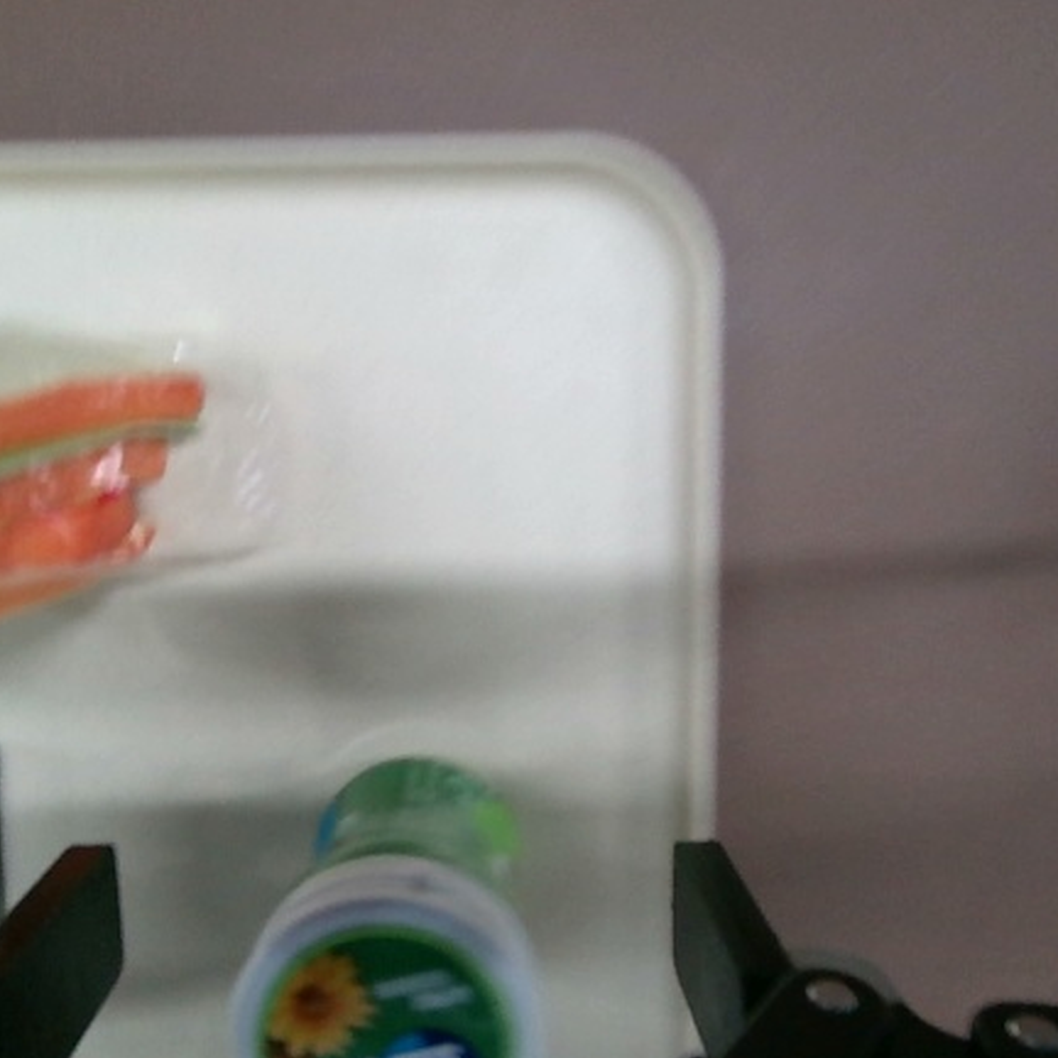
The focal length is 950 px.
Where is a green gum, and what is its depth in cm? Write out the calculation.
Location: (400, 968)
Edge pixels: (260, 935), (525, 935)
Apparent size = 525 - 260 = 265 px
Physical size ≈ 4.8 cm
Distance from the camera = focal length · physical size / apparent size = 950 · 4.8 / 265 = 17.2 cm
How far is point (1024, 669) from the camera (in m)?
0.24
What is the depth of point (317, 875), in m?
0.18
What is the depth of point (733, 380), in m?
0.24
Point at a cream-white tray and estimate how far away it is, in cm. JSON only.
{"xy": [481, 378], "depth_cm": 23.7}
